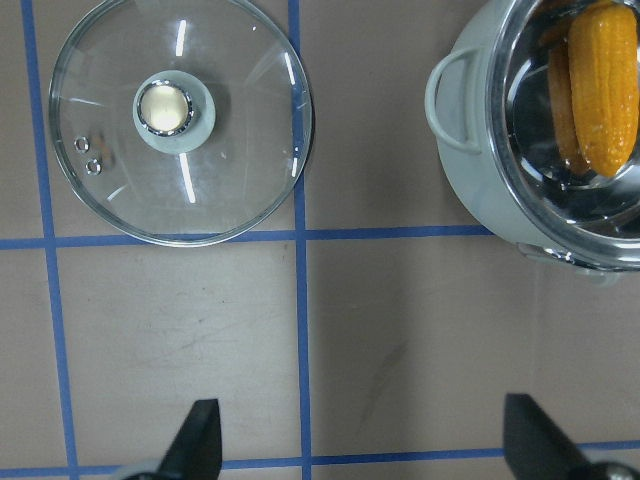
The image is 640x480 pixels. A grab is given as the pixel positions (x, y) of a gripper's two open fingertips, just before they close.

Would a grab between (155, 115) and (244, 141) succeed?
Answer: No

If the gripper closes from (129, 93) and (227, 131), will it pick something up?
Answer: Yes

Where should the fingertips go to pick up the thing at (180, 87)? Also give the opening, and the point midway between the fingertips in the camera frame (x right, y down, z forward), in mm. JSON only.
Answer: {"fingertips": [[127, 100], [227, 125]], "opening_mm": 87, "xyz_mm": [-127, -109, 400]}

